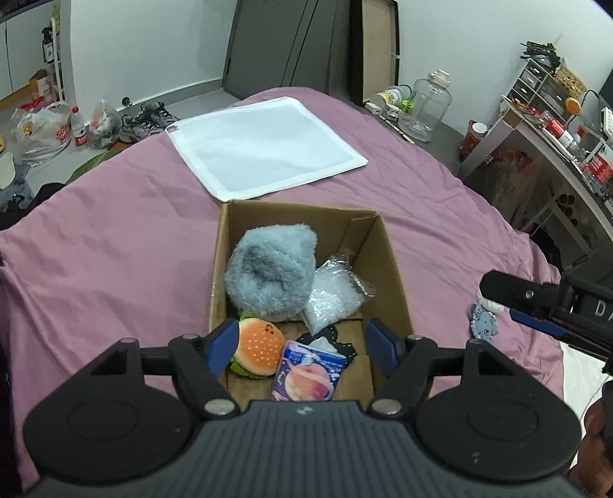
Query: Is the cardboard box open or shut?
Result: The cardboard box is open.
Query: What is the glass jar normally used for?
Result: Holding liquids or food
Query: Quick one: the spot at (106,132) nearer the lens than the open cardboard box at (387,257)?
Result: no
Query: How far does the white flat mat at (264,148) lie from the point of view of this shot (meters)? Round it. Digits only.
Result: 0.45
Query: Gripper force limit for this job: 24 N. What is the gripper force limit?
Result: The gripper force limit is 24 N.
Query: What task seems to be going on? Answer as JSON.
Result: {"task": "moving items into or out of a box"}
